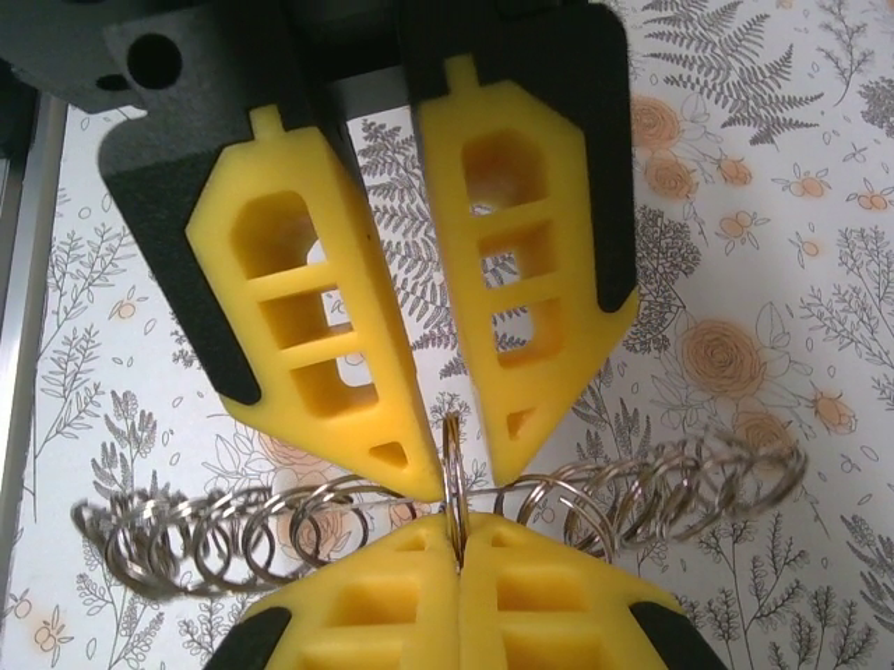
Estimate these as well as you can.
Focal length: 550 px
Prompt: Does reaching the metal strip near (30, 196) mean moving the hand left or right?
A) right B) left
Response: B

Prompt: Determine if the end effector, advanced 6 inches along its pointing direction, would still be short of the metal strip near (30, 196).
A) Yes B) No
Response: A

Prompt: What vertical jog, in the end effector's frame, puts the fingertips in line with the metal strip near (30, 196)?
Response: 0.8 inches up

